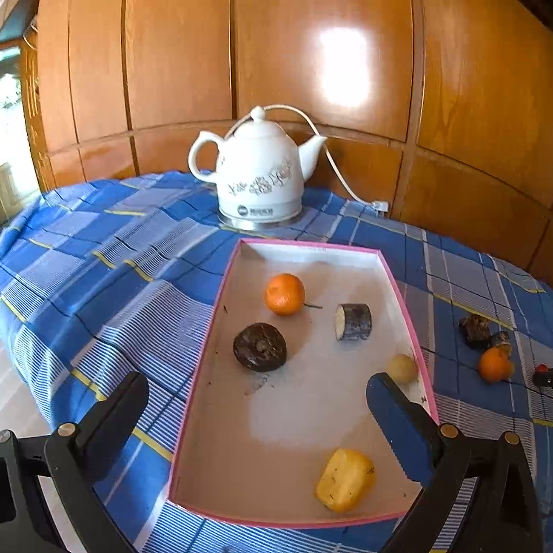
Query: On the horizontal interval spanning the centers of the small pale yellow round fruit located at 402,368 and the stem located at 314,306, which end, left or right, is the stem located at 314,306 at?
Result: left
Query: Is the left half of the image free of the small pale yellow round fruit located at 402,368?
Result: yes
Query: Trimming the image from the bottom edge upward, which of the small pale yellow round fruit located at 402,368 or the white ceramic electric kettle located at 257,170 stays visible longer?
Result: the white ceramic electric kettle
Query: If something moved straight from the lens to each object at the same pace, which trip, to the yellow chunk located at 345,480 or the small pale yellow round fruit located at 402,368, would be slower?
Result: the small pale yellow round fruit
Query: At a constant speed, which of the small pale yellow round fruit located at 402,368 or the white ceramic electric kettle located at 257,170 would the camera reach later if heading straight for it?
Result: the white ceramic electric kettle
